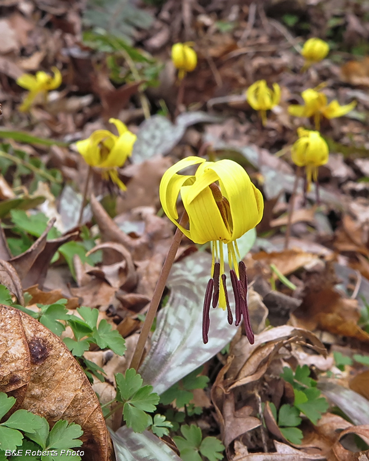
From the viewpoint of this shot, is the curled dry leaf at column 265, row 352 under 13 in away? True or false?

true

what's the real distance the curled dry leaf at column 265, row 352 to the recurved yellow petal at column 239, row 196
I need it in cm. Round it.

The 3D distance between the curled dry leaf at column 265, row 352 and the recurved yellow petal at column 239, row 196 comes to 9 cm.

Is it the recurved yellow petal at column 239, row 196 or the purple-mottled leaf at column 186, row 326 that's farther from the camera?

Of the recurved yellow petal at column 239, row 196 and the purple-mottled leaf at column 186, row 326, the more remote from the camera is the purple-mottled leaf.

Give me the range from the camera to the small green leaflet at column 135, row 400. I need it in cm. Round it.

From where the picture was taken, the small green leaflet at column 135, row 400 is about 19 cm away.

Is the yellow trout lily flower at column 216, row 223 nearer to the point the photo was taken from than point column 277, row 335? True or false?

true

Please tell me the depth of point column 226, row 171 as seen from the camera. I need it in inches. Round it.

Measured from the camera, point column 226, row 171 is 6 in away.

